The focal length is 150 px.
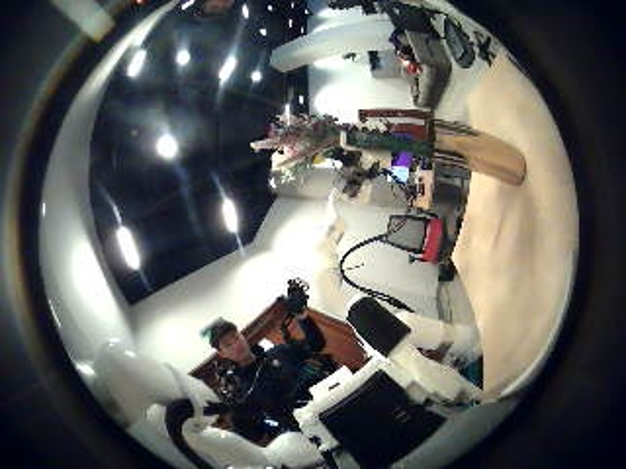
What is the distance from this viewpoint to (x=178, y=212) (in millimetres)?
2104

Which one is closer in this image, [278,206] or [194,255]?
[194,255]

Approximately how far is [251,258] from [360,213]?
7.992 feet

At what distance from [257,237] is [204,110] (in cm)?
300.1

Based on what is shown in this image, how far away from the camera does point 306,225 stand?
3.215m

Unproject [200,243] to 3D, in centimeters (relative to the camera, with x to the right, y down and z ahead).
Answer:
(-216.7, 25.6, 261.4)

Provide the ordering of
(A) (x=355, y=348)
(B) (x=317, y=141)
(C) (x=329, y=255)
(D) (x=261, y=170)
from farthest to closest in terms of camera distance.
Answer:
(D) (x=261, y=170), (A) (x=355, y=348), (C) (x=329, y=255), (B) (x=317, y=141)

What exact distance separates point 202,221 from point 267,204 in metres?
1.799

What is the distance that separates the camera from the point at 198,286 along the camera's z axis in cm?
221.5

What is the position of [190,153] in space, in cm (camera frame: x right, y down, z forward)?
(-203.9, -134.8, 197.9)

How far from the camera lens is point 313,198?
3536 mm

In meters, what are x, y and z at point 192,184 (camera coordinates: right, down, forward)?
(-2.068, -0.828, 2.198)

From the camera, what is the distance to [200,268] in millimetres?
2680

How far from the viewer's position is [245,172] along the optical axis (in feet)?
10.316

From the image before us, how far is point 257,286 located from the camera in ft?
7.850

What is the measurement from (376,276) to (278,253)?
6.508 ft

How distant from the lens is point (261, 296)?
2208 millimetres

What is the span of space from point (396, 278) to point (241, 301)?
2389 millimetres

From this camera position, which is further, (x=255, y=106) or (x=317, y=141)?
(x=255, y=106)

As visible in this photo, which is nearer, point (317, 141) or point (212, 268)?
point (317, 141)

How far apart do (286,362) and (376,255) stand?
2060mm

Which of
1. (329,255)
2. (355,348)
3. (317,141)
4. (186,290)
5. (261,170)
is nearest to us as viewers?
(317,141)

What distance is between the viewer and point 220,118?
218.1 centimetres
